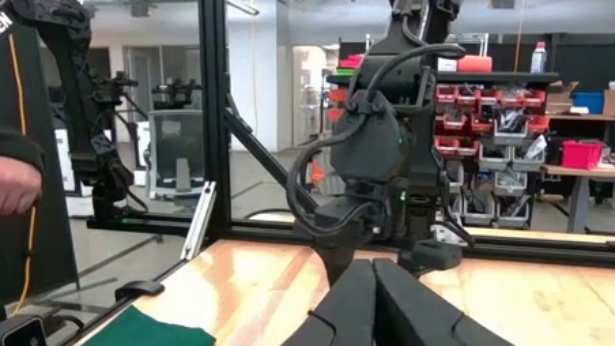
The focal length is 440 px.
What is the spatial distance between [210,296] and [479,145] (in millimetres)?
2022

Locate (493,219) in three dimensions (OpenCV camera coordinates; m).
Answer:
(0.957, 0.242, 2.218)

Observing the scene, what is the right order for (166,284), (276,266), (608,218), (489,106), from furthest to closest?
(608,218), (489,106), (276,266), (166,284)

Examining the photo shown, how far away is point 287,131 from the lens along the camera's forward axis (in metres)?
5.132

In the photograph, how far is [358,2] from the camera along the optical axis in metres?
4.961

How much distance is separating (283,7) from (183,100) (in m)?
1.678

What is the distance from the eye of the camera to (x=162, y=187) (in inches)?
137.08

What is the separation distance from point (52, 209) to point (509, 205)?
2.428m

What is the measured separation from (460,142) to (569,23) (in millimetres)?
3062

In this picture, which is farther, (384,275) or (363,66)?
(363,66)

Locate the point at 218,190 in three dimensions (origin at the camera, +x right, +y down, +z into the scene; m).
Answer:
(-0.160, 0.032, 0.807)

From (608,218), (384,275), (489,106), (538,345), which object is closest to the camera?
(384,275)

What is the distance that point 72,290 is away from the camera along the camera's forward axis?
2.448 m

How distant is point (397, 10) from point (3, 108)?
7.349 ft

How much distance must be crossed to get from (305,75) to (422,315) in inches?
201.95

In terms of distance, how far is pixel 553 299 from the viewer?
56.5 centimetres

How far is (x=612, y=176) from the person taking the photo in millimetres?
2108

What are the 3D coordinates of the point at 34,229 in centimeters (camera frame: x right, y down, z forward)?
(-140.5, 29.4, 231.4)

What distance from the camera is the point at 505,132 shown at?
2263 millimetres

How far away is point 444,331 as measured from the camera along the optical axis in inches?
2.57

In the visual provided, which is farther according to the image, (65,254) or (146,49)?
(146,49)

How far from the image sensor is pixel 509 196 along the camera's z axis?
226.3cm

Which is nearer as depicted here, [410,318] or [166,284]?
[410,318]
